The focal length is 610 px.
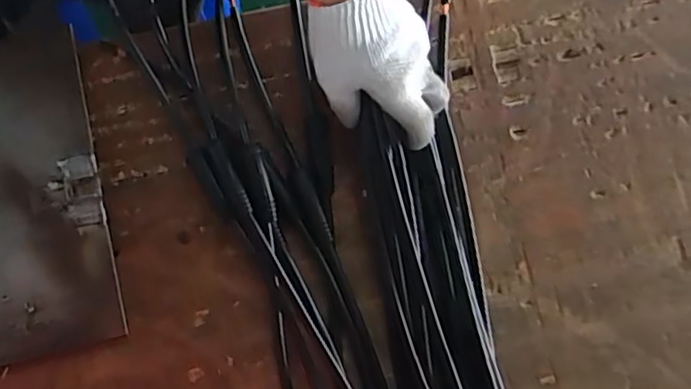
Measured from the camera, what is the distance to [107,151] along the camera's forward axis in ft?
1.822

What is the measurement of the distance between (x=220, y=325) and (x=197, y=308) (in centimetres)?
2.6

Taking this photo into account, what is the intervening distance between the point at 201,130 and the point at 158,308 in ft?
0.561

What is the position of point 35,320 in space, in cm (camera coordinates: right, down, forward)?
(-27.7, 11.3, 51.5)

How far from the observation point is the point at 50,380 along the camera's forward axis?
52.6cm

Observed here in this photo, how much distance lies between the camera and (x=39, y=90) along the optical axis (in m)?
0.544

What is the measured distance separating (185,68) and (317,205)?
187 millimetres

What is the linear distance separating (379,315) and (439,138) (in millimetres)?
170

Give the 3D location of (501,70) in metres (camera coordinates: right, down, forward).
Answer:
(0.145, -0.120, 0.614)

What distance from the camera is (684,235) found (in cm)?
61.2

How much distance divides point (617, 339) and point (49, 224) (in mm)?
520

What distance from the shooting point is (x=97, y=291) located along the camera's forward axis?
0.527 meters

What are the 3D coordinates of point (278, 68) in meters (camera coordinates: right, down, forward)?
(-0.066, -0.122, 0.584)

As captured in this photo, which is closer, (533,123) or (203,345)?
(203,345)

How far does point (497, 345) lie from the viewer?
57.3 cm

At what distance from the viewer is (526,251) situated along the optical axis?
59.3 cm

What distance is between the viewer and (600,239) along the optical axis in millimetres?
602

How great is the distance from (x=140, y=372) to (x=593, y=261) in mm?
421

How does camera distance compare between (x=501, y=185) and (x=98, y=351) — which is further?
(x=501, y=185)

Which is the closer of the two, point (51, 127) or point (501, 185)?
point (51, 127)

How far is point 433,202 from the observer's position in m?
0.571
